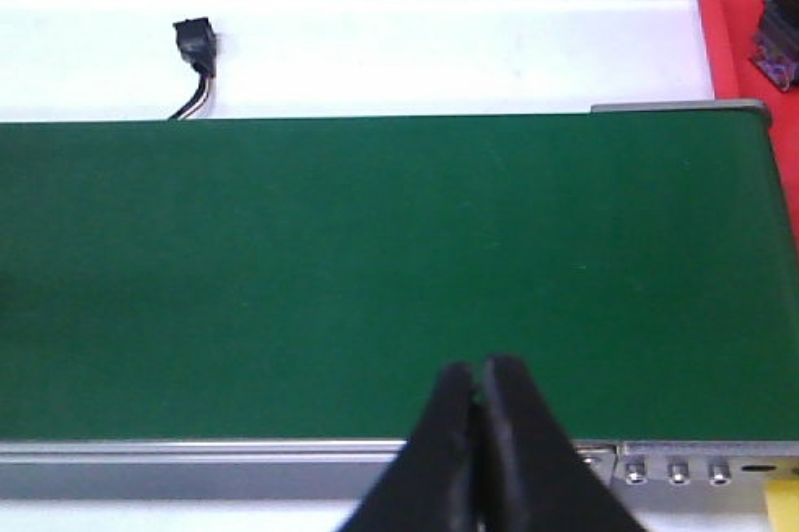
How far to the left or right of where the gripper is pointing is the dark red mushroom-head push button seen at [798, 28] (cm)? right by 16.1 centimetres
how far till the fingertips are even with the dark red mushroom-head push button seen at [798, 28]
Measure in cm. 32.6 centimetres
